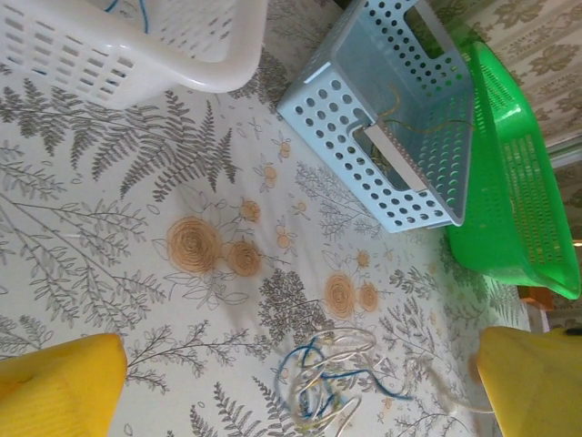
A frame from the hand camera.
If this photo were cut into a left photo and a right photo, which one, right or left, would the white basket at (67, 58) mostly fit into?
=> left
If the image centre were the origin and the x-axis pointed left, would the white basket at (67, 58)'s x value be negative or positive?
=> positive
